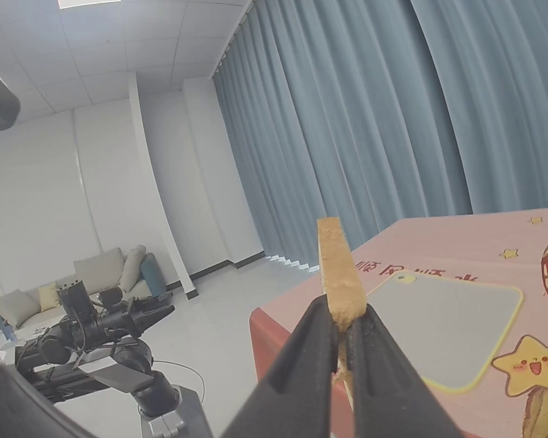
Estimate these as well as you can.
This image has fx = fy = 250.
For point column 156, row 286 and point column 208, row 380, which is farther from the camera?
point column 156, row 286
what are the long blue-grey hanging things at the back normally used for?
covering windows and blocking light
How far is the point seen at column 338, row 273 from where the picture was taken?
0.10 m
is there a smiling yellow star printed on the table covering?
yes, there is
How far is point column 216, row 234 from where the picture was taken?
3.86 m
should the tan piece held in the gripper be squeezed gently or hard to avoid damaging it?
gently
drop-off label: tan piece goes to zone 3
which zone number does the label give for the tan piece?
the label says zone 3.
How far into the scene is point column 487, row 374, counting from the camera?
0.18 m
